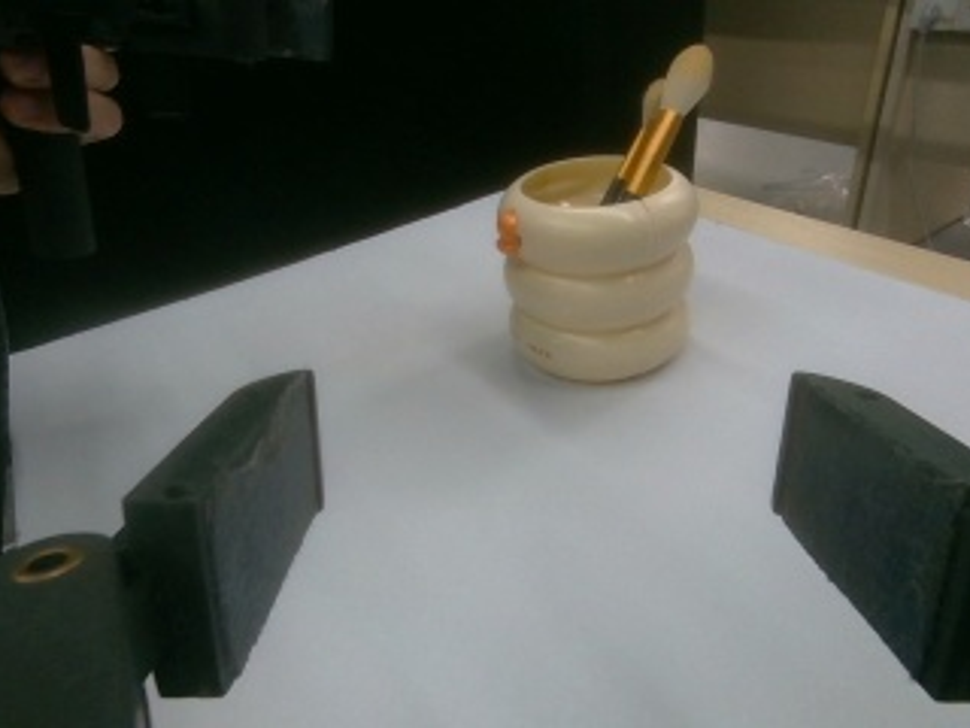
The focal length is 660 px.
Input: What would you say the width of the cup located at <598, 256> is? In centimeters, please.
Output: 9.7 centimeters
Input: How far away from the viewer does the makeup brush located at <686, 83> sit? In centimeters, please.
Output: 33.5 centimeters
